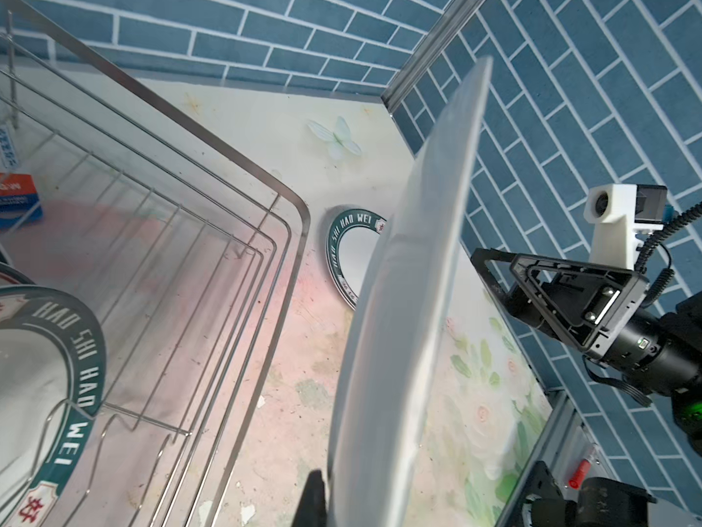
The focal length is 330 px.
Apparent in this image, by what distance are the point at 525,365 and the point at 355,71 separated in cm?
64.7

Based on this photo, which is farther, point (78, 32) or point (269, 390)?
point (78, 32)

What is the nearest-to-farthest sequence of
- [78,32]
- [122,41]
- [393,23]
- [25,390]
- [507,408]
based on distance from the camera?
[25,390]
[78,32]
[122,41]
[507,408]
[393,23]

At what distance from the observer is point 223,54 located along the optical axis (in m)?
0.495

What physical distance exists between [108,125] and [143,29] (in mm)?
127

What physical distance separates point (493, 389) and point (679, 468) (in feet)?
1.266

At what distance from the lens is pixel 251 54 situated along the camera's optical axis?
522 millimetres

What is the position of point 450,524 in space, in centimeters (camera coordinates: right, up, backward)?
(12.8, -31.5, -40.9)

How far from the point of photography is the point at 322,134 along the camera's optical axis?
59.3 cm

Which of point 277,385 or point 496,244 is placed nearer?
point 277,385

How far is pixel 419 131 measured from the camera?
2.727 ft

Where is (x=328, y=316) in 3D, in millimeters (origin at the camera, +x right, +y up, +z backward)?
(-31, -68, -434)

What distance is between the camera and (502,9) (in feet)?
2.215

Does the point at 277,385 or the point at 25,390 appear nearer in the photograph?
the point at 25,390

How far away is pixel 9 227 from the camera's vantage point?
0.271 m

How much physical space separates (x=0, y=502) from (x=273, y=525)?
0.207m

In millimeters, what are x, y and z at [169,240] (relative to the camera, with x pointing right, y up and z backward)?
(-198, 22, -351)

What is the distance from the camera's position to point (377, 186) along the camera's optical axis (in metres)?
0.628

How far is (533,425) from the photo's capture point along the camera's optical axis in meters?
0.610

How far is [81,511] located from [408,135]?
0.851 metres

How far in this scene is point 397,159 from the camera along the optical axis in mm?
712

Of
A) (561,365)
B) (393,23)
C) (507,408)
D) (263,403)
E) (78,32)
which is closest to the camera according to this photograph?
(263,403)

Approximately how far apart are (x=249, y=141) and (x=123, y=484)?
408 mm
